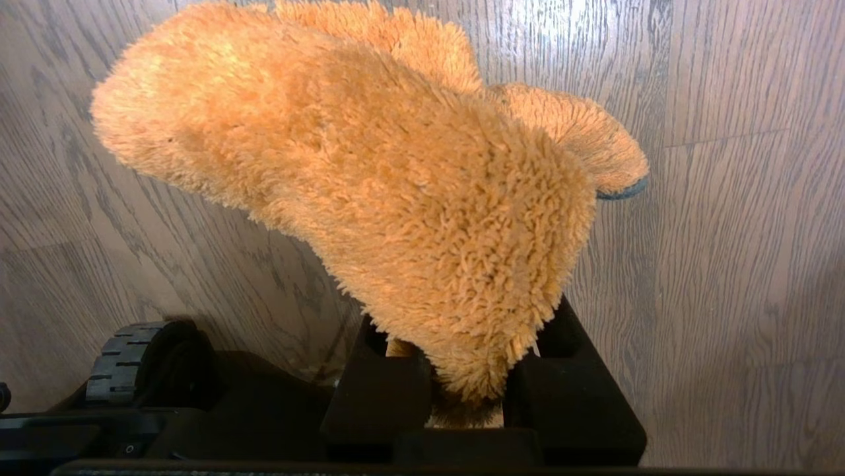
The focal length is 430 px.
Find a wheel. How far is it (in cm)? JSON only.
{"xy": [154, 365], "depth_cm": 45.6}
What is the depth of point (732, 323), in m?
0.535
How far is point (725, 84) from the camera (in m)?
0.413
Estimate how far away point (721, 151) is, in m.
0.440
